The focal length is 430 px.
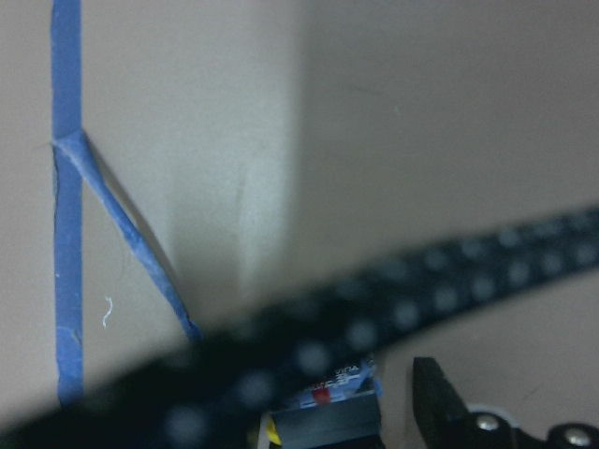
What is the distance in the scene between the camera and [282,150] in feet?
0.486

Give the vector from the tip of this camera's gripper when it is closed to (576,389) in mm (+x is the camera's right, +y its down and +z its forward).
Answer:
(92, 5, 4)

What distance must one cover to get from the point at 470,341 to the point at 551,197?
0.059 meters

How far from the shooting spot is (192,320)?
161 mm

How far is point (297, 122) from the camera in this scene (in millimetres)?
146

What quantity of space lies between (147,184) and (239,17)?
0.209 ft

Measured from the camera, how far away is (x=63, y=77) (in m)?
0.144

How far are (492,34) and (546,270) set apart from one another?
0.275 feet

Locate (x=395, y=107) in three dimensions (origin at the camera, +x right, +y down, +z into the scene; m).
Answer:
(0.031, -0.040, 0.145)

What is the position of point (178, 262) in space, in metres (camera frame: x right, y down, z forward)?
(-0.044, 0.013, 0.156)

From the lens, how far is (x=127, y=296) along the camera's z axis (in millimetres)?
159

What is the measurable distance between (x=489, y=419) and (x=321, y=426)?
1.90 inches

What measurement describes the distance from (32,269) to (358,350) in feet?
0.395

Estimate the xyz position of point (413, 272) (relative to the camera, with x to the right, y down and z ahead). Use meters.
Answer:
(0.040, 0.017, 0.156)

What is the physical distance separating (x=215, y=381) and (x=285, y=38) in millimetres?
109

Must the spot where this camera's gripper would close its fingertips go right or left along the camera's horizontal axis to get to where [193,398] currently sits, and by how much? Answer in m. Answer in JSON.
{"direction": "left", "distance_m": 0.042}

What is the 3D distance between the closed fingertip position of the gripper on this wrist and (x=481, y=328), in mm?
57

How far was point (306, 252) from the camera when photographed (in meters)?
0.155

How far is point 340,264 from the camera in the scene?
0.156 m

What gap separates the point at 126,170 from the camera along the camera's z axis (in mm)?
150

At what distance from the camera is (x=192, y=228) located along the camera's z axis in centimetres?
15.4
